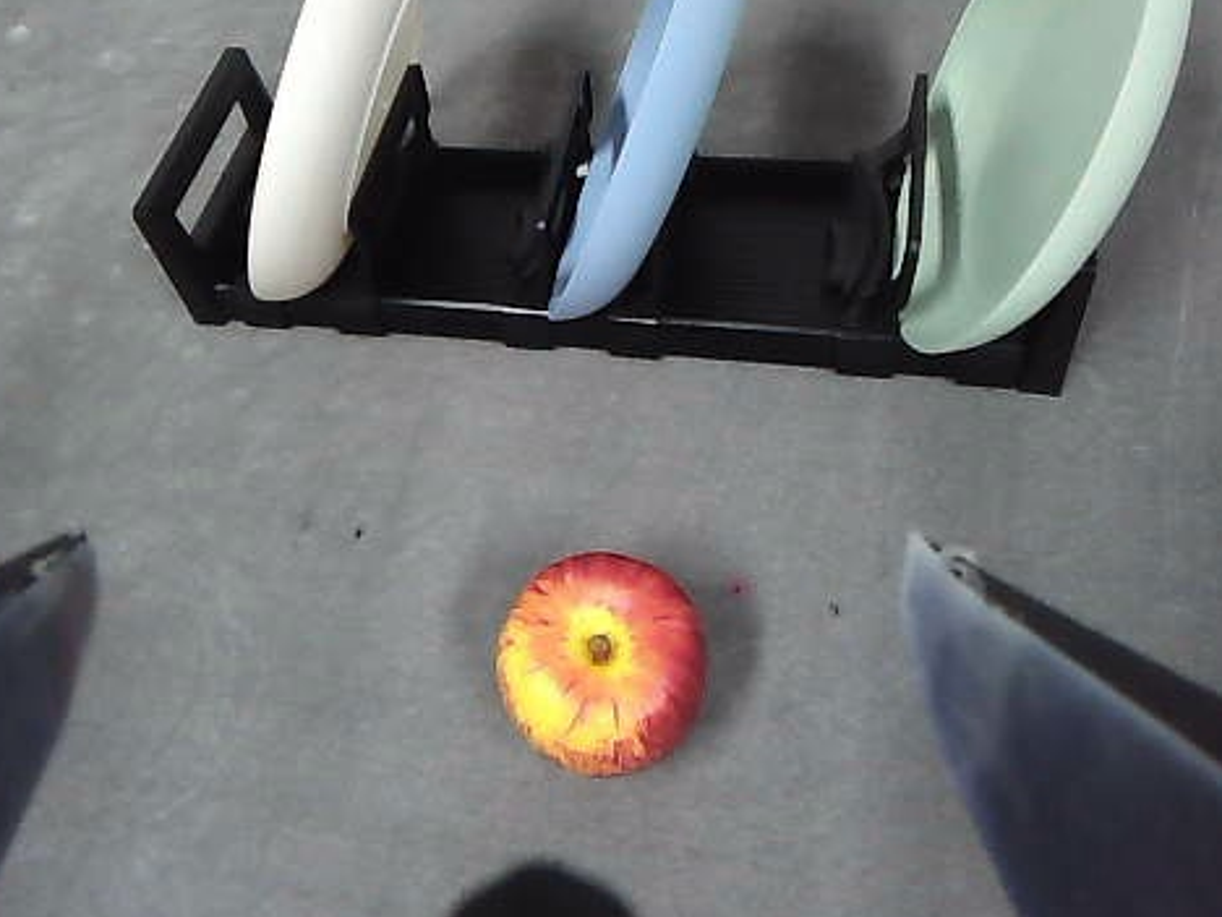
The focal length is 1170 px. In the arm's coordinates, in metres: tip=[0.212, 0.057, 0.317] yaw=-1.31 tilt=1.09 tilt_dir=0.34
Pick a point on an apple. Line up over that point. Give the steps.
Apple: at (599, 659)
Spot straight below the gripper: below the image
Error right in the image ≈ -0.008 m
Error up in the image ≈ 0.106 m
Image right, in the arm's axes = (cos(yaw), sin(yaw)) = (cos(-1.31), sin(-1.31)) = (0.258, -0.966)
Image up, in the arm's axes = (-sin(yaw), cos(yaw)) = (0.966, 0.258)
Move = error right · image right + error up · image up = -0.008 · (0.258, -0.966) + 0.106 · (0.966, 0.258) = (0.100, 0.035) m
Goal = tip + move = (0.212, 0.057) + (0.100, 0.035) = (0.312, 0.092) m
Distance to move = √(0.100² + 0.035²) = 0.106 m
Lined up before the move (within 0.02 m)? 0.106 ≥ 0.02, so no
